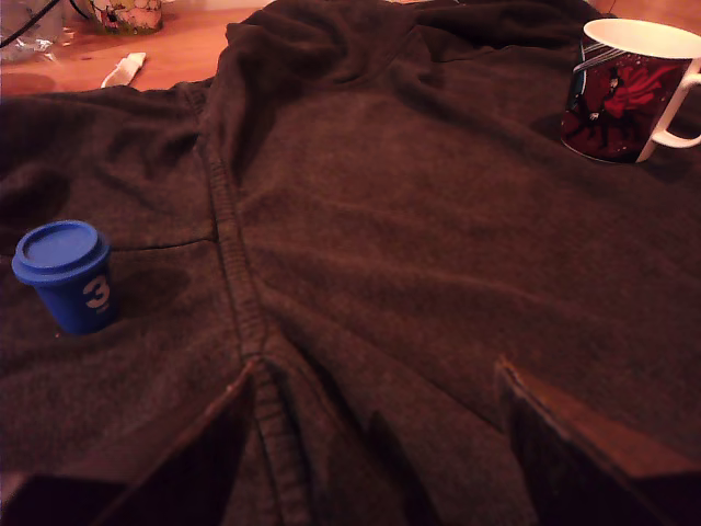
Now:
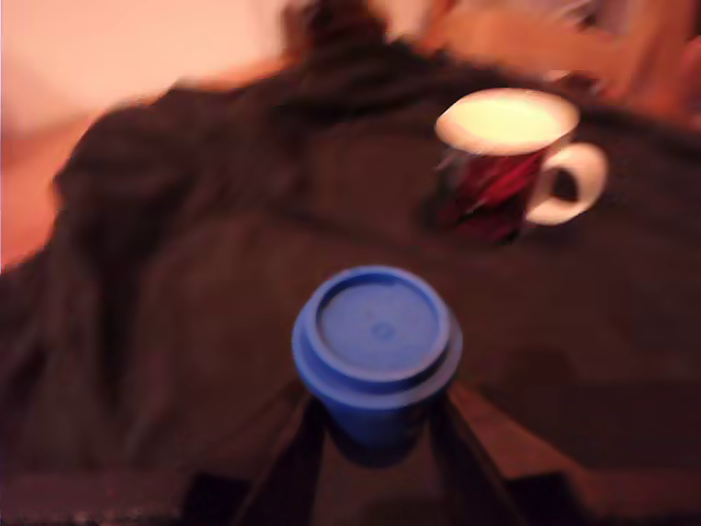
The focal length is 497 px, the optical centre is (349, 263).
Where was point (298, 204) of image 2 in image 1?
[427, 93]
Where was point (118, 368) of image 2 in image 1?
[244, 163]
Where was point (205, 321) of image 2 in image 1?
[321, 152]
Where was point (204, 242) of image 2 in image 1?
[335, 104]
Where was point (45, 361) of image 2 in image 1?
[191, 146]
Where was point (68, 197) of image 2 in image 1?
[238, 36]
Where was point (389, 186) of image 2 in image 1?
[519, 97]
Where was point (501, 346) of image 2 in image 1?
[588, 225]
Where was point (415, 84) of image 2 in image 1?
[574, 24]
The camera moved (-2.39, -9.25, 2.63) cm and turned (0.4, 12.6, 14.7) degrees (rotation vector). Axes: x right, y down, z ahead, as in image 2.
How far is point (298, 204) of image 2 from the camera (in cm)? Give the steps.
Same point in image 1: (427, 93)
Lens distortion: small
Without the rotation = (427, 93) rotated by (-0.4, -12.6, -14.7) degrees = (273, 97)
Disparity in y = 97 - 204 = -107 px
Pixels from centre = 97 - 263 = -166 px
Depth = (focal length * move down - pixels from centre * move ahead) / disparity = (497 * (-9.25) - (-166) * 2.63) / (-107) = (-4597.25 - (-436.58)) / (-107) = -4160.67 / (-107) = 38.9 cm
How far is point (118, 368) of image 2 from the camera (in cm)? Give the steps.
Same point in image 1: (244, 163)
Lens distortion: small
Without the rotation = (244, 163) rotated by (-0.4, -12.6, -14.7) degrees = (99, 206)
Disparity in y = 206 - 368 = -162 px
Pixels from centre = 206 - 263 = -57 px
Depth = (focal length * move down - pixels from centre * move ahead) / disparity = (497 * (-9.25) - (-57) * 2.63) / (-162) = (-4597.25 - (-149.91)) / (-162) = -4447.34 / (-162) = 27.5 cm
